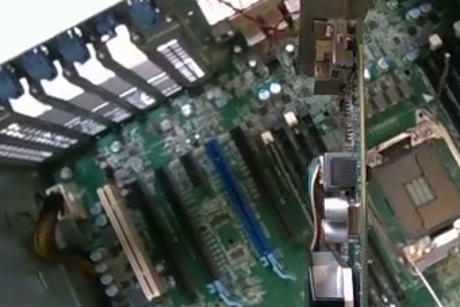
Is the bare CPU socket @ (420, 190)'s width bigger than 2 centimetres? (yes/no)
yes

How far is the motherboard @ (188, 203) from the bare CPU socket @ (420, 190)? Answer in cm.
16.6 centimetres

